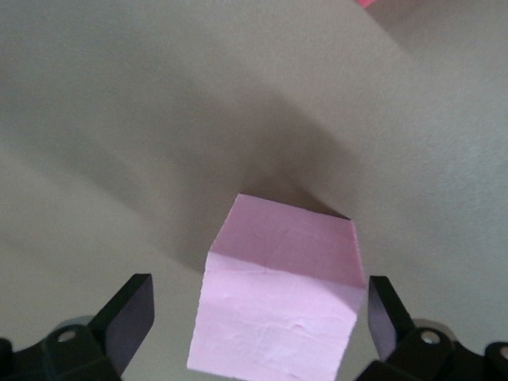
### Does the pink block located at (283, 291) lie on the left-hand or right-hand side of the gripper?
I'm going with right.

